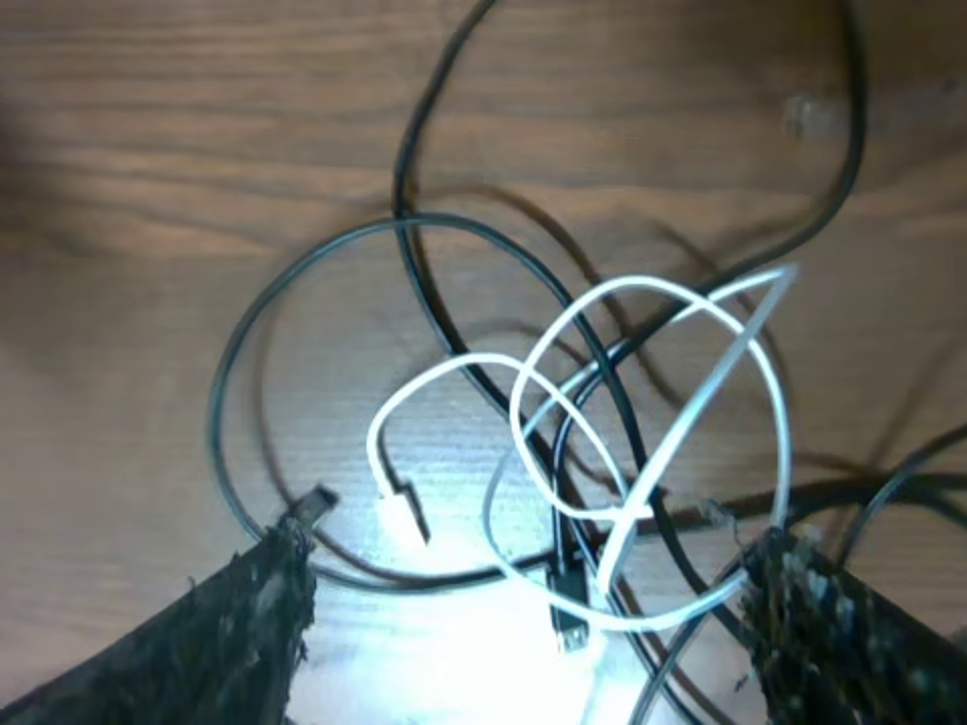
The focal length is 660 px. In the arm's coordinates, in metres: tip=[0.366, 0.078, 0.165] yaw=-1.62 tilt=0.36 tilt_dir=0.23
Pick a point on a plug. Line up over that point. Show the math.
Plug: pixel (567, 583)
Where the gripper would land: (560, 410)
Gap right in the image ≈ 0.004 m
Gap up in the image ≈ -0.074 m
Image right, in the arm's axes = (cos(yaw), sin(yaw)) = (cos(-1.62), sin(-1.62)) = (-0.049, -0.999)
Image up, in the arm's axes = (-sin(yaw), cos(yaw)) = (0.999, -0.049)
Move = gap right * image right + gap up * image up = 0.004 * (-0.049, -0.999) + (-0.074) * (0.999, -0.049) = (-0.074, 0.000) m
Target = tip + move = (0.366, 0.078) + (-0.074, 0.000) = (0.292, 0.078) m
Length of the move = sqrt((-0.074)^2 + 0.000^2) = 0.074 m
Already lined up (within 0.02 m)? 0.074 >= 0.02, so no
